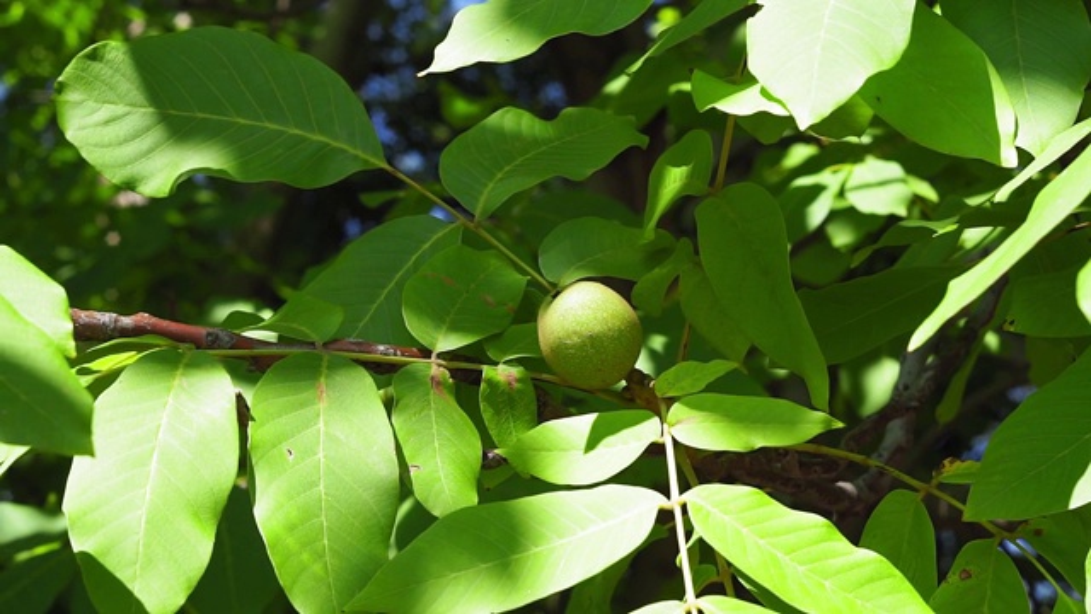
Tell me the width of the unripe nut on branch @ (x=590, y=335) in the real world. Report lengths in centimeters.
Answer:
About 4.2 centimeters
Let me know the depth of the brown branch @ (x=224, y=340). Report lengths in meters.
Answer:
About 0.742 meters
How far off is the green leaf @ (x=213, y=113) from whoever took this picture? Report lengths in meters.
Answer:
About 0.809 meters
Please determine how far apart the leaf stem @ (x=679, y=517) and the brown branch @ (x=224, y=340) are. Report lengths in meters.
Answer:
About 0.197 meters
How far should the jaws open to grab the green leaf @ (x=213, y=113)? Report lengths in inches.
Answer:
About 2.5 inches
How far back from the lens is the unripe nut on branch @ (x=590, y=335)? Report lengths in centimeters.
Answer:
About 74.6 centimeters
